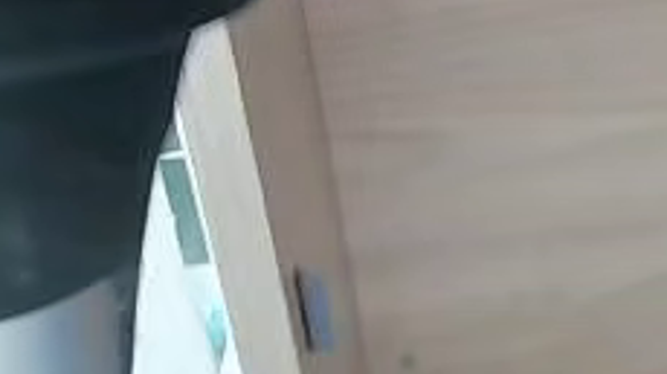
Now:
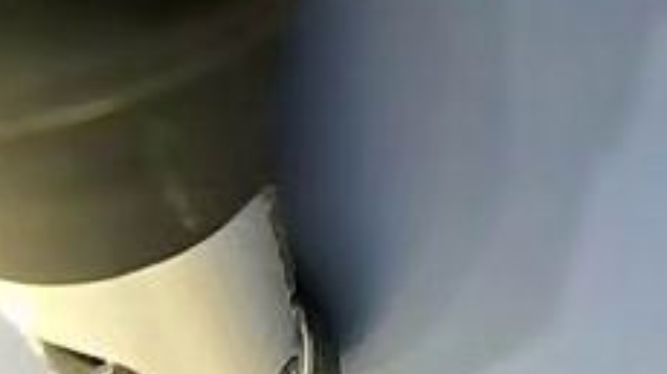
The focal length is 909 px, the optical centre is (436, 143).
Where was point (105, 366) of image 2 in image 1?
on the gripper
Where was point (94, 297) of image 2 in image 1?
on the gripper
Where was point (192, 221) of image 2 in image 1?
on the gripper
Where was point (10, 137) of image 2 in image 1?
on the gripper
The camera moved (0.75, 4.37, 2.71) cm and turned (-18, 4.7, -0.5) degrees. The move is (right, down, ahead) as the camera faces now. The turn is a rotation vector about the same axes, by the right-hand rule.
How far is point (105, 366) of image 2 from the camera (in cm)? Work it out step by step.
Same point in image 1: it moves with the camera, so can't triangulate
Depth by eye ≈ 9.3 cm
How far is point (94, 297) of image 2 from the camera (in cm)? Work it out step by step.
Same point in image 1: it moves with the camera, so can't triangulate
Depth by eye ≈ 8.0 cm
